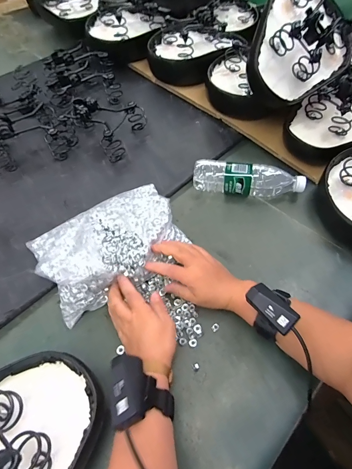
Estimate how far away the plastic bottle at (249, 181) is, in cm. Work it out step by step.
Edge pixels: (193, 172), (306, 186)
Real size: about 23.9 cm
Apparent size = sqrt((306 - 193)^2 + (186 - 172)^2) = 114 px
Focal length: about 280 px
Distance = focal length * real size / apparent size = 280 * 23.9 / 114 = 58.7 cm
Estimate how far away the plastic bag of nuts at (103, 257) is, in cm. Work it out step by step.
Edge pixels: (39, 275), (168, 200)
Real size: about 26.2 cm
Apparent size = sqrt((168 - 39)^2 + (275 - 200)^2) = 149 px
Distance = focal length * real size / apparent size = 280 * 26.2 / 149 = 49.2 cm
